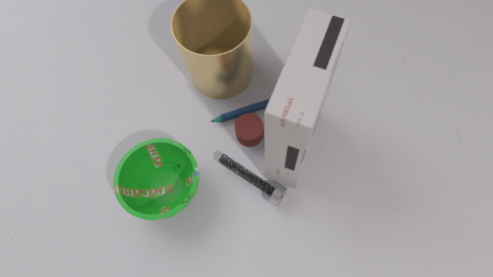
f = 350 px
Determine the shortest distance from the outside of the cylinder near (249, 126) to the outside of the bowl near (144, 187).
0.05 meters.

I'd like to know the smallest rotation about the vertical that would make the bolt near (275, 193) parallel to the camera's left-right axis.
35 deg.

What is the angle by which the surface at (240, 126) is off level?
0 deg.

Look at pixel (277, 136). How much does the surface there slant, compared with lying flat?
90 deg.

